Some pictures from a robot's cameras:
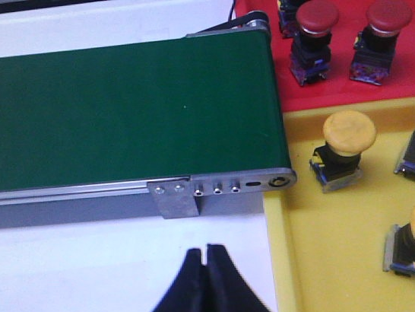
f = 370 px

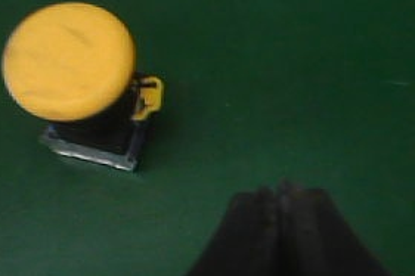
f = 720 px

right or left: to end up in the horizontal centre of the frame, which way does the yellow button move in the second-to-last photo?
left
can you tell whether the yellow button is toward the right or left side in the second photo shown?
left
